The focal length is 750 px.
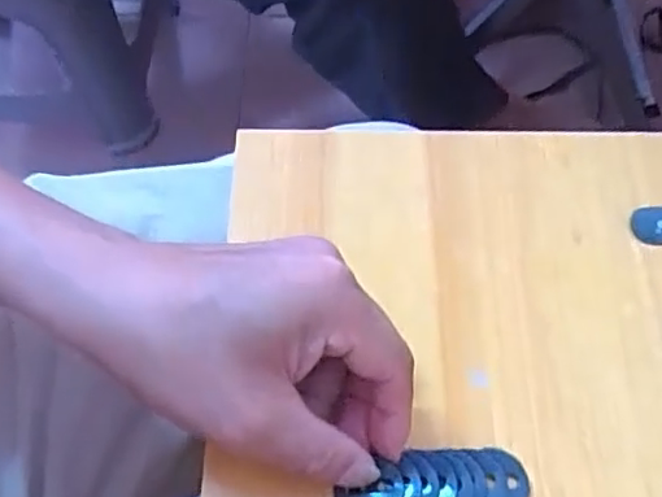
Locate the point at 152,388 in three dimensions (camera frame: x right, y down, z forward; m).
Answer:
(-0.061, 0.047, 0.263)

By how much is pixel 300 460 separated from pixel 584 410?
0.124m

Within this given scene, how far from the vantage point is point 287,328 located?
260 mm

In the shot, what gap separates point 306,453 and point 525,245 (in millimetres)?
145

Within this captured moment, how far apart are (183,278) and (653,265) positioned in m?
0.219

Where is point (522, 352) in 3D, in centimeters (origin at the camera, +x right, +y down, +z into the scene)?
(8.3, 4.4, 33.1)

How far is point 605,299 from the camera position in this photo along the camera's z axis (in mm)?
342

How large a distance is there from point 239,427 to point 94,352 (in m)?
0.059

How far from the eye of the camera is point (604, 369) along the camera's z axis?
12.87 inches

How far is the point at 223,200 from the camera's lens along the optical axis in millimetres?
422

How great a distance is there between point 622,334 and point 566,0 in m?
0.939

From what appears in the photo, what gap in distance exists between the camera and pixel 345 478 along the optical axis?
29.4cm

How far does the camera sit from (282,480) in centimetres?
30.1

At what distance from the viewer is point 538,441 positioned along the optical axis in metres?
0.313

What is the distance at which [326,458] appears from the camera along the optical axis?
0.925 ft

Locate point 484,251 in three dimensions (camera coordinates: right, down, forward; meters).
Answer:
(0.071, 0.000, 0.350)

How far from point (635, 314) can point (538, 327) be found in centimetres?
4.5

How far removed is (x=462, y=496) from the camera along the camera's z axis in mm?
297
